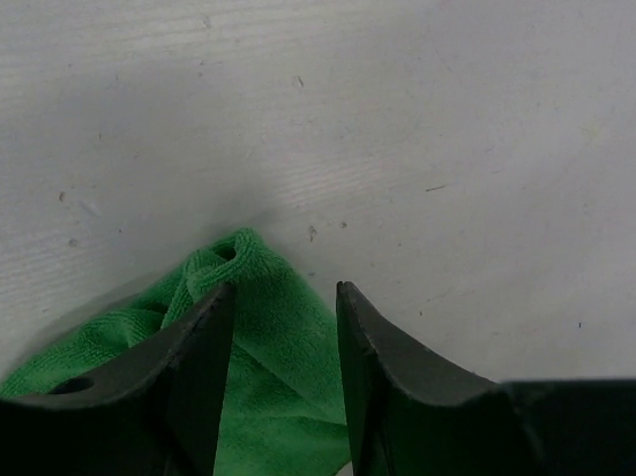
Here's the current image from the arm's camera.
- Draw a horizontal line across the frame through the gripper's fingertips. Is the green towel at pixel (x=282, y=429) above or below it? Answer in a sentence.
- The green towel at pixel (x=282, y=429) appears below the gripper's fingertips in the frame.
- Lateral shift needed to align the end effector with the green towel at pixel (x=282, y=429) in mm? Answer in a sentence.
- For the fingers to line up with the green towel, the hand should shift 6 millimetres left.
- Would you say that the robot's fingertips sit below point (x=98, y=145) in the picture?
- Yes.
